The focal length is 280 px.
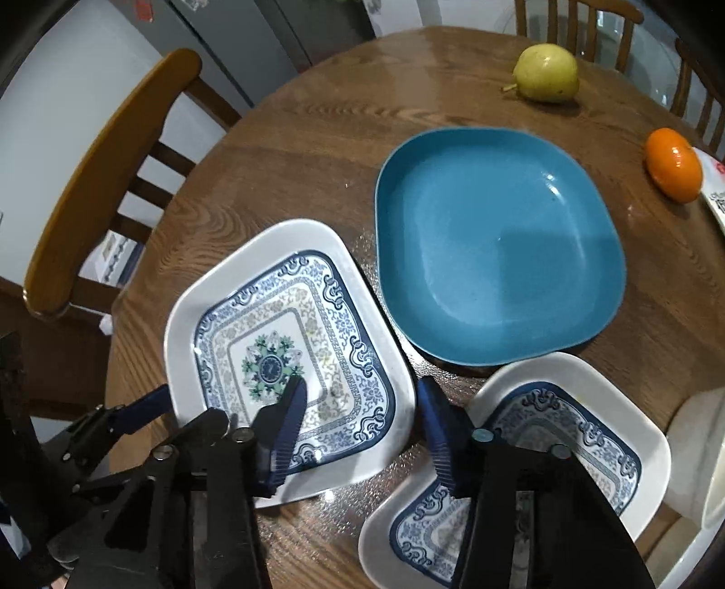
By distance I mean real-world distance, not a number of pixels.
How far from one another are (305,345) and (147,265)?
23.1 cm

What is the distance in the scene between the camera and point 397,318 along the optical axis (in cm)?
11.9

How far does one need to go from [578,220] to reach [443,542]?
0.188 meters

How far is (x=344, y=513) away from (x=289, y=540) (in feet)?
0.157

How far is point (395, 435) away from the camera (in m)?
0.125

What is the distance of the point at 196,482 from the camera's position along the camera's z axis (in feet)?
0.206

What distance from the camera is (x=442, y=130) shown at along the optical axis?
129mm

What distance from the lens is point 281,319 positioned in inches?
6.32

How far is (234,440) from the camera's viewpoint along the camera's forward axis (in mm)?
74

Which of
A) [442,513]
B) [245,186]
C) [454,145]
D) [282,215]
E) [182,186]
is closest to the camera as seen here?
[442,513]

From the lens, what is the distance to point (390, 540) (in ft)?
0.357

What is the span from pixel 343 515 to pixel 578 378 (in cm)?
14.0

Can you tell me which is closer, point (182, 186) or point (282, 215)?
point (282, 215)

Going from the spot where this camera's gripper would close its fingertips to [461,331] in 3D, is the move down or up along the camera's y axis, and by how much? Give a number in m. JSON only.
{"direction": "up", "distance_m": 0.027}

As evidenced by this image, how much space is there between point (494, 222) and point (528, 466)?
12.3cm

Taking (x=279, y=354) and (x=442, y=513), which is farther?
(x=279, y=354)

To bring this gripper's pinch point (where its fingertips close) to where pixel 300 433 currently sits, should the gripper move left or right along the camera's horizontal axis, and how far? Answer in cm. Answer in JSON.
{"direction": "left", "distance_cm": 3.4}

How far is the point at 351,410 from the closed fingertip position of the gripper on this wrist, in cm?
1.7

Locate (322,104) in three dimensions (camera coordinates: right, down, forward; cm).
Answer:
(-3.8, -20.6, 22.1)

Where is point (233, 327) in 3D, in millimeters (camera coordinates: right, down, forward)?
(-83, 11, 169)

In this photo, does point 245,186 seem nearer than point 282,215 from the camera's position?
No

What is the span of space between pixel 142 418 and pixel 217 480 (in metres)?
0.139

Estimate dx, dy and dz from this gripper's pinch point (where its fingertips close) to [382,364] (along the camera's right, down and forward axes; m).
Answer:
(0.010, -0.010, 0.008)

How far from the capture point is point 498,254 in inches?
5.29

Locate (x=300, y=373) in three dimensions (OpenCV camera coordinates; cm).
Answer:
(-3.3, 3.4, 14.9)

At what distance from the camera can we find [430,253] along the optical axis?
0.142 m

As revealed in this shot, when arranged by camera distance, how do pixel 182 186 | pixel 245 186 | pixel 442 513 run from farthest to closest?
pixel 182 186 → pixel 245 186 → pixel 442 513
